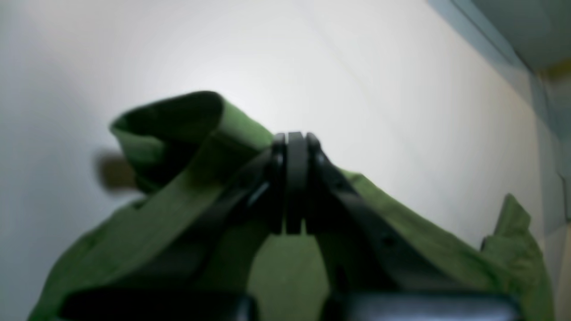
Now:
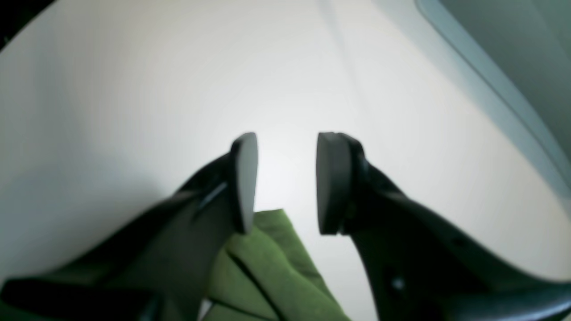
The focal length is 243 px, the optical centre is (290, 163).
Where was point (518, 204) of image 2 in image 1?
[450, 69]
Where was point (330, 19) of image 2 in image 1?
out of view
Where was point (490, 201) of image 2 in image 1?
[422, 64]
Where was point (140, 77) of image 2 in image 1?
out of view
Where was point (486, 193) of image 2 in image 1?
[418, 57]
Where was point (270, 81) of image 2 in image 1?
out of view
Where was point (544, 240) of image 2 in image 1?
[476, 102]
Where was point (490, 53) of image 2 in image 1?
out of view
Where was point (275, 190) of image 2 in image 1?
[181, 36]
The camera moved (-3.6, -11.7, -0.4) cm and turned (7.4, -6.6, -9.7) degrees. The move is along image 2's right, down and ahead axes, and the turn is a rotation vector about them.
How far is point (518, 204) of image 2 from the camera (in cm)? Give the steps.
Match in image 1: (450, 69)
Lens distortion: small
With the camera's turn undone = (450, 69) rotated by (-7.4, 6.6, 9.7) degrees = (499, 128)
Shift in y = 128 - 204 = -76 px
Pixels from centre = 128 - 163 = -35 px
Depth = (focal length * move down - pixels from centre * move ahead) / shift = (243 * (-11.7) - (-35) * (-0.4)) / (-76) = (-2843.1 - 14) / (-76) = -2857.1 / (-76) = 37.6 cm
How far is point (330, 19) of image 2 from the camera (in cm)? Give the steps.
Match in image 1: out of view, so can't triangulate
Depth: about 31.3 cm
